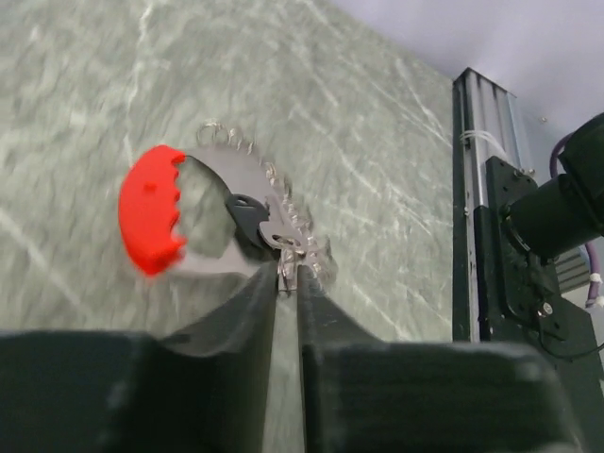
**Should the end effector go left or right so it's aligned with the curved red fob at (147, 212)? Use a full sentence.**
Horizontally, the curved red fob at (147, 212) is offset from the gripper to the left.

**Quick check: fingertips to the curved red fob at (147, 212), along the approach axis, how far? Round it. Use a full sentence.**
The forward distance from the fingertips along the gripper's axis to the curved red fob at (147, 212) is 4 centimetres.

